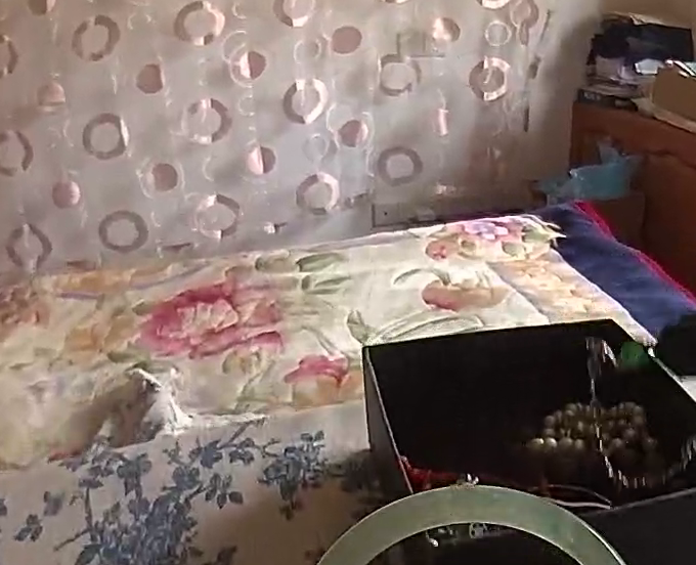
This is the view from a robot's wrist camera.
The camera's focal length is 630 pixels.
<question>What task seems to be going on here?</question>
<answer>Handling jewelry from a box</answer>
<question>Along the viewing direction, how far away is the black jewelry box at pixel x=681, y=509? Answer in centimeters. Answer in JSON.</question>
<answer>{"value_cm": 18}</answer>
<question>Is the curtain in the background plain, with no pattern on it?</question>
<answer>No, it is decorated with circles and rings.</answer>
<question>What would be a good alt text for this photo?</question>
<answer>A pale green ring-shaped object in front of an open black box of beads, with floral bedding and a circle-patterned curtain behind.</answer>
